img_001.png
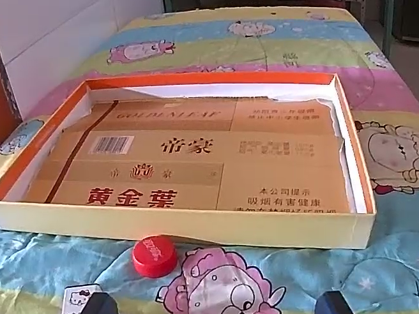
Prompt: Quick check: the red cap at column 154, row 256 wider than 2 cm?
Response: Yep.

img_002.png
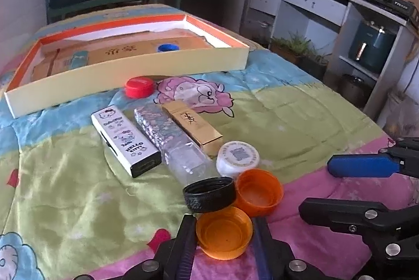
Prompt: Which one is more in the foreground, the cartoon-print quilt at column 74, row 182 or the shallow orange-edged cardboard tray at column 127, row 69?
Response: The cartoon-print quilt.

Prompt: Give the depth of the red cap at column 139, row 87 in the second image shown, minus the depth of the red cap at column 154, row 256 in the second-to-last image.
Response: -5.2 cm.

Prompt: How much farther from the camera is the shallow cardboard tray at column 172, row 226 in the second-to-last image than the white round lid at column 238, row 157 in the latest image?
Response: 11.2 cm.

